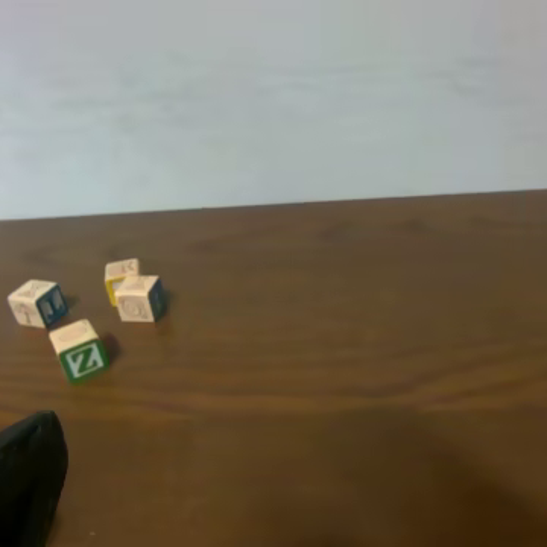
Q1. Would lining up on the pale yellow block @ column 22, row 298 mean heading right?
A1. no

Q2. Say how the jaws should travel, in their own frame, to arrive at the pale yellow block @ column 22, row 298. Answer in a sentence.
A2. It's 9.2 in to the left, 4.7 in down and 11.3 in forward.

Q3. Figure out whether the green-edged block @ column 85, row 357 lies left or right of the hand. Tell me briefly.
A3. Confirmed: left.

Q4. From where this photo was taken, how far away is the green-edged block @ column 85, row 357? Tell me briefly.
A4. Maybe 14.2 in.

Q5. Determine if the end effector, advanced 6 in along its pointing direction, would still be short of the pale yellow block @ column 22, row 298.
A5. yes

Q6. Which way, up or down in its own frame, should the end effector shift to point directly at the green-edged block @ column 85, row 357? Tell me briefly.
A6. The gripper should go down.

